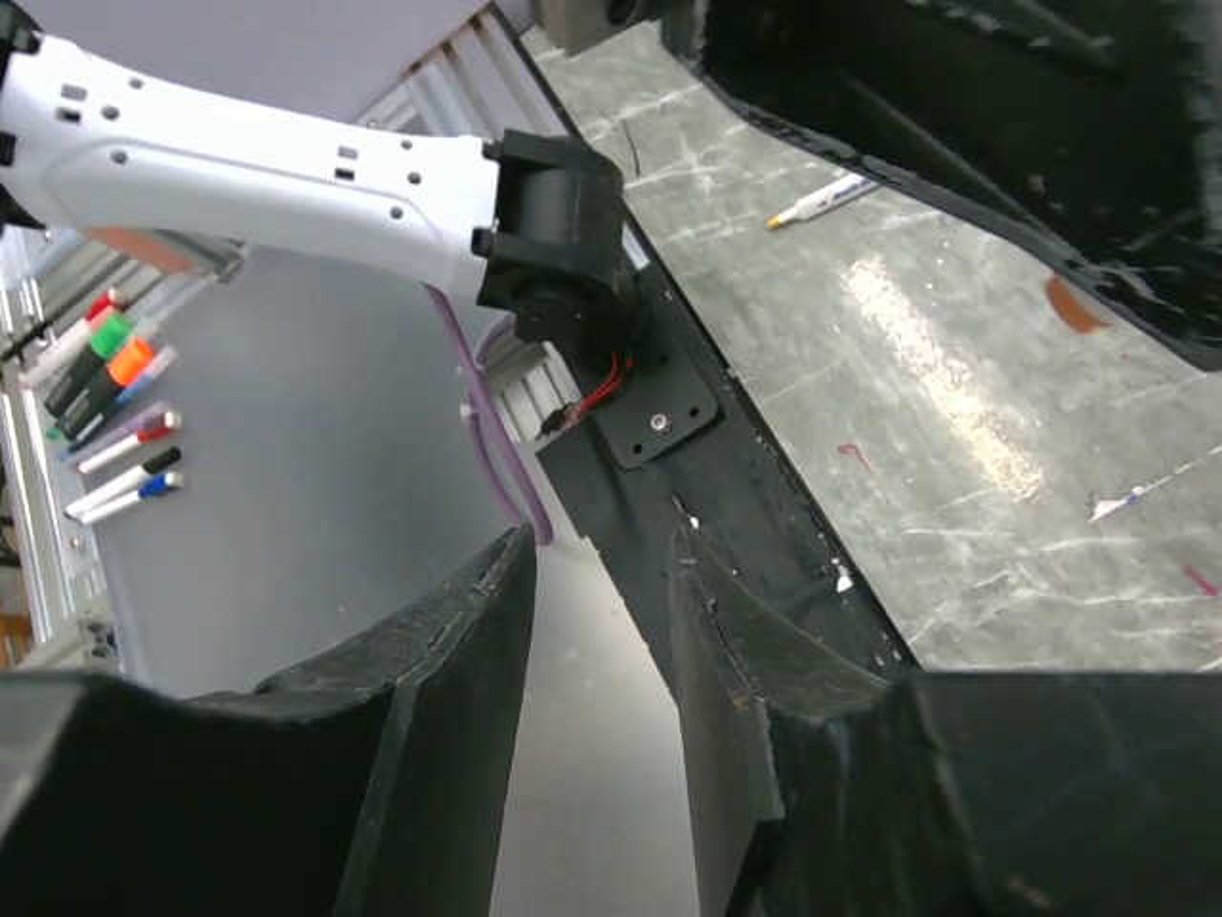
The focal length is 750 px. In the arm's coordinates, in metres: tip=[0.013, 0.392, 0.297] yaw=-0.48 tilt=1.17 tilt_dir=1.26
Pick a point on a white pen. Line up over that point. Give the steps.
White pen: pixel (846, 190)
Going straight down, the gripper lands at: (820, 619)
Error right in the image ≈ 0.033 m
Error up in the image ≈ 0.248 m
Image right, in the arm's axes = (cos(yaw), sin(yaw)) = (cos(-0.48), sin(-0.48)) = (0.887, -0.462)
Image up, in the arm's axes = (-sin(yaw), cos(yaw)) = (0.462, 0.887)
Move = error right × image right + error up × image up = 0.033 × (0.887, -0.462) + 0.248 × (0.462, 0.887) = (0.144, 0.205) m
Target = tip + move = (0.013, 0.392) + (0.144, 0.205) = (0.157, 0.597) m
Distance to move = √(0.144² + 0.205²) = 0.251 m
Lined up to begin with (within 0.02 m)? 0.251 ≥ 0.02, so no
